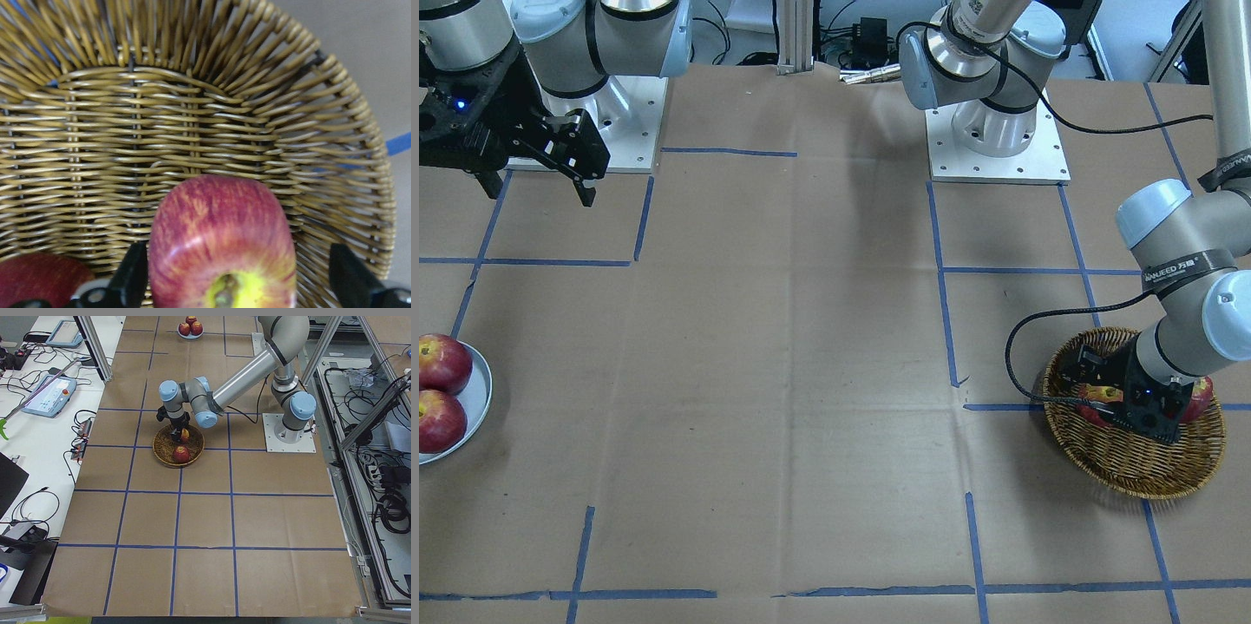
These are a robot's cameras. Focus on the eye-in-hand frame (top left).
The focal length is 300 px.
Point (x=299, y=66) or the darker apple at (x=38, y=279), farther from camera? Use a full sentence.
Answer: Between point (x=299, y=66) and the darker apple at (x=38, y=279), the more distant from the lens is the darker apple at (x=38, y=279).
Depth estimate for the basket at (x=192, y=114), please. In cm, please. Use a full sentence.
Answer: From the lens, the basket at (x=192, y=114) is about 15.9 cm away.
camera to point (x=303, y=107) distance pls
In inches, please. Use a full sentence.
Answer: Point (x=303, y=107) lies at roughly 5.7 in from the camera.
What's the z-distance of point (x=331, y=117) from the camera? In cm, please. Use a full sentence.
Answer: Point (x=331, y=117) lies at roughly 13.9 cm from the camera.
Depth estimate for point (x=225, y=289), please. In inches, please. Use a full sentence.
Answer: From the viewpoint of this photo, point (x=225, y=289) is 4.8 in away.
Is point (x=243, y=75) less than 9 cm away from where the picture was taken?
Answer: No
